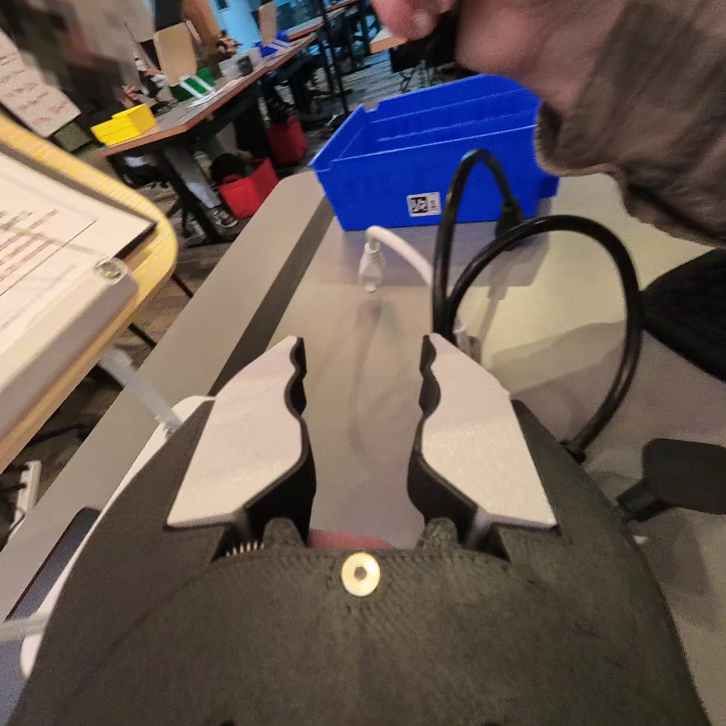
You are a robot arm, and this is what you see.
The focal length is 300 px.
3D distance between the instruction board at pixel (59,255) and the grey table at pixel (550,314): 0.361 metres
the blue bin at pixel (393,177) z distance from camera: 0.375 metres
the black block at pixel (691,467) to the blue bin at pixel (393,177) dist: 0.381 metres
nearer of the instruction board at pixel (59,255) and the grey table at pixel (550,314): the instruction board
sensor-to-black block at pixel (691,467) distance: 0.155 metres
